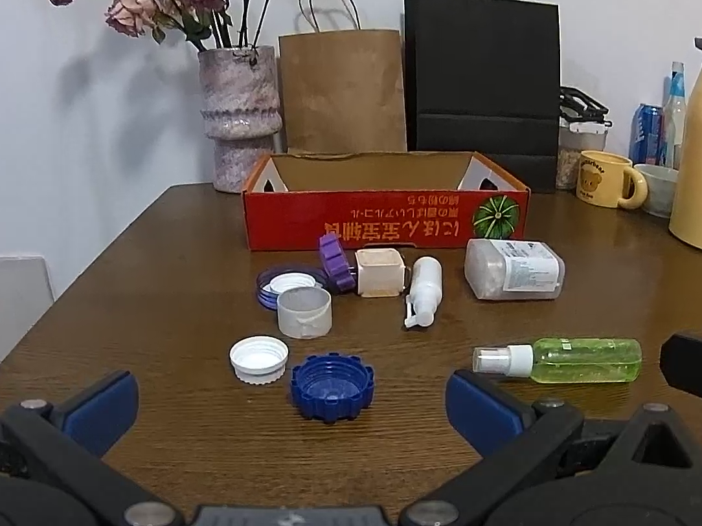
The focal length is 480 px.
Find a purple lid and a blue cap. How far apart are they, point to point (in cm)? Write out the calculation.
Purple lid: at (333, 259), depth ≈ 43.2 cm
Blue cap: at (329, 388), depth ≈ 30.9 cm
Difference in the image plane ≈ 8.4 cm
Depth difference = 43.2 − 30.9 = 12.3 cm
Straight-line distance = √(difference in the image plane² + depth difference²) = √(8.4² + 12.3²) = 14.9 cm
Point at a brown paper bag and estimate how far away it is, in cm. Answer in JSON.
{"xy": [340, 78], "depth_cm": 76.7}
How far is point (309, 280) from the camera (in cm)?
44.2
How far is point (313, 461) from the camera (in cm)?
26.4
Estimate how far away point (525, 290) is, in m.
0.41
